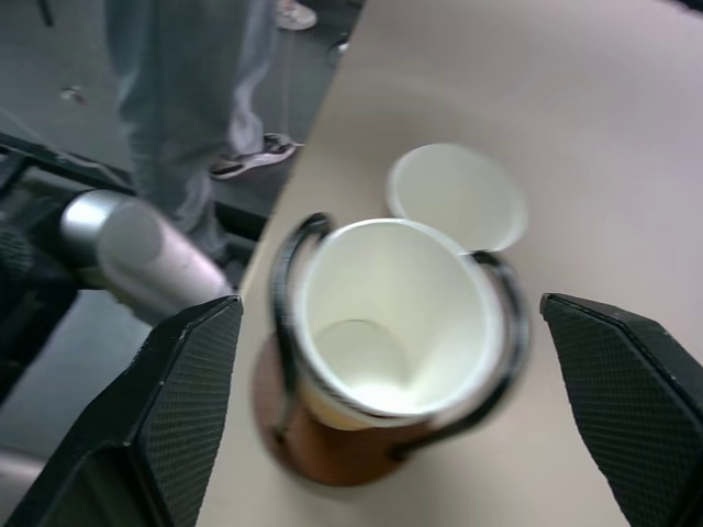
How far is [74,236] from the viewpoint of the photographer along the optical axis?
36.6 centimetres

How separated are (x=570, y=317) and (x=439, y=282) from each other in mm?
95

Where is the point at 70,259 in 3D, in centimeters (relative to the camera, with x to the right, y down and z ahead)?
(-23.6, -0.4, 36.9)

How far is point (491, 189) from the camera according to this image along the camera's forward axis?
10.96 inches

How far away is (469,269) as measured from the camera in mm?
172

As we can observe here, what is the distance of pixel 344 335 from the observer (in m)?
0.25

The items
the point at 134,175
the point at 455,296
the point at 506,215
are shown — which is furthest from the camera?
the point at 134,175

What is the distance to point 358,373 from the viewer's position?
0.800 ft

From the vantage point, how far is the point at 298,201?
30.7 cm

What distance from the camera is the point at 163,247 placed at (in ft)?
1.37

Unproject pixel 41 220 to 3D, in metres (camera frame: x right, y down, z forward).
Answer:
(-0.253, -0.036, 0.358)

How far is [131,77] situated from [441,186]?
2.051 ft

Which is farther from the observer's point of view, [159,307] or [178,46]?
[178,46]

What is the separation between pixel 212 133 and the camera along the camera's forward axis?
0.82 metres

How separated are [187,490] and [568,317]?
80mm

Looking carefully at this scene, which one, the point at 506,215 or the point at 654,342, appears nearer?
the point at 654,342

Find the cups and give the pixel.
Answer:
(397,324)

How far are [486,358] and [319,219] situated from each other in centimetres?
8.0
